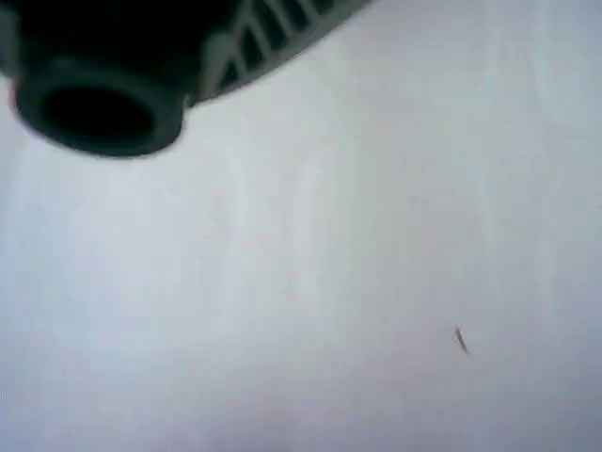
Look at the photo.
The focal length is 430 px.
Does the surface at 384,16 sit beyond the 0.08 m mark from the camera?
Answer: Yes
